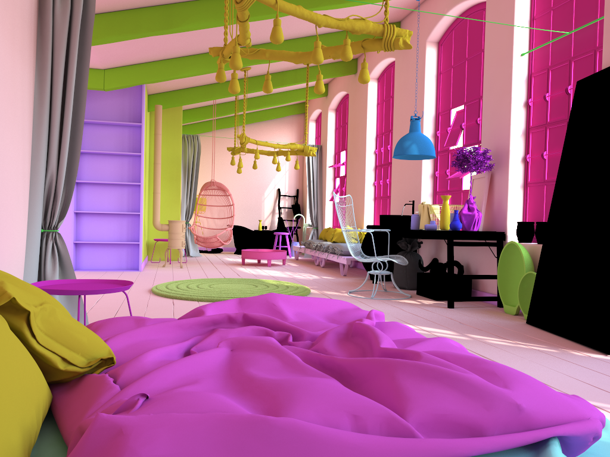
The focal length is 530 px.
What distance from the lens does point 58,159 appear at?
13.1 ft

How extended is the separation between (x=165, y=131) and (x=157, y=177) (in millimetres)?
1783

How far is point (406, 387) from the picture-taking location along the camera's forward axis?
60.0 inches

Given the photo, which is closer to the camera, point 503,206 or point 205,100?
point 503,206

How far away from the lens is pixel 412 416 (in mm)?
1437

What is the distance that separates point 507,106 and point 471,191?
0.98 m

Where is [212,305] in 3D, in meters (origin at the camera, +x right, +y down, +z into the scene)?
(-0.44, 0.34, 2.51)

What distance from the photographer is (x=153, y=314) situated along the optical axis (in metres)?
4.73

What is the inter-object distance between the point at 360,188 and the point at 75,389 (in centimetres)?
878

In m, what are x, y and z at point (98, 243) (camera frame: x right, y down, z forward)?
(-3.30, 0.15, 8.45)

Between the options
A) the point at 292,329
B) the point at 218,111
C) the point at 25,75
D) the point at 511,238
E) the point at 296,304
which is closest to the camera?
the point at 292,329

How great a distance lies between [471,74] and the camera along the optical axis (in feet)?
22.5

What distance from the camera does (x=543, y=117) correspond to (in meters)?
5.49

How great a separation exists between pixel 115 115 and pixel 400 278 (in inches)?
204

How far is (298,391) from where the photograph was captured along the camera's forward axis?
1428mm

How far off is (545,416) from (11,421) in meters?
1.44

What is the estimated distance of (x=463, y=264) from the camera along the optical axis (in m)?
6.53

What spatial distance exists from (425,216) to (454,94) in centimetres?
192

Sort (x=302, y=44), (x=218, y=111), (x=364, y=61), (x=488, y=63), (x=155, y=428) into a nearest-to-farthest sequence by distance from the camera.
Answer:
1. (x=155, y=428)
2. (x=364, y=61)
3. (x=488, y=63)
4. (x=302, y=44)
5. (x=218, y=111)

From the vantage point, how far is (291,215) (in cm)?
1455

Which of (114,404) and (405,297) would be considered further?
(405,297)

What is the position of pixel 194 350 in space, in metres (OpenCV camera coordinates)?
(-0.42, 0.44, 2.00)

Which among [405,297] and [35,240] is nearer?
[35,240]
